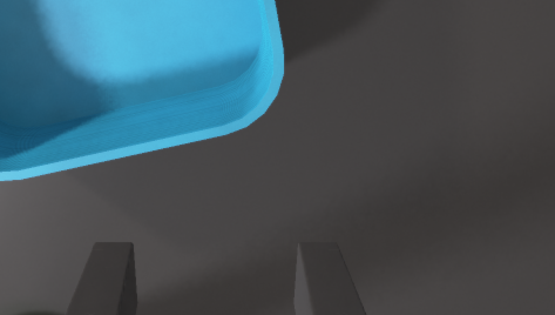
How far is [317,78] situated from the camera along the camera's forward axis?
1.401ft

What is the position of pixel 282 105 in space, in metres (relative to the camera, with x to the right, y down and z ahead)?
(0.002, -0.033, 0.432)

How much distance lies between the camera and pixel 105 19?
0.394 m

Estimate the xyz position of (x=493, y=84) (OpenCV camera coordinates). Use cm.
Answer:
(13.5, -4.6, 44.2)

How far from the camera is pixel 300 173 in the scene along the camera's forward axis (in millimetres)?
453

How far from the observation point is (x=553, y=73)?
444mm

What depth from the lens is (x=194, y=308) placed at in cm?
49.0

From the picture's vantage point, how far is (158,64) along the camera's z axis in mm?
408

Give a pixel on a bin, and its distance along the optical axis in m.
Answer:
(70,34), 0.395 m

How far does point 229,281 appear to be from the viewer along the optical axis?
0.483 metres

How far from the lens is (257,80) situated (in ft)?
1.256
